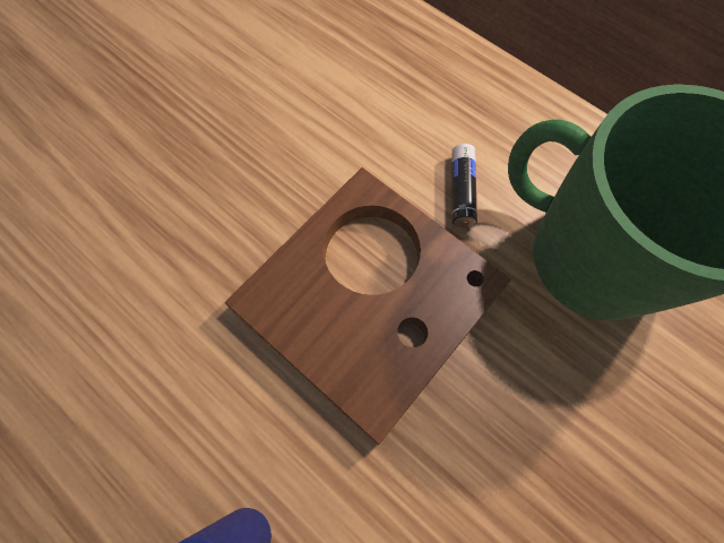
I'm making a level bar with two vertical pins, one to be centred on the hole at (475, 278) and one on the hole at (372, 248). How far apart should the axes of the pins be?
2.3 in

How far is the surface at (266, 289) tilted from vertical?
90 degrees

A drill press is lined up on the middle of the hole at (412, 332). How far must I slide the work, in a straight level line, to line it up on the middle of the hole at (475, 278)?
1.8 in

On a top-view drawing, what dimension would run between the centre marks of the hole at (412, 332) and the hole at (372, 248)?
2.0 in

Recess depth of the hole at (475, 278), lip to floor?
0.5 in

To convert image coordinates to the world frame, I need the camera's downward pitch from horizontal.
70 degrees

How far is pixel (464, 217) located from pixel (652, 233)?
4.4 in

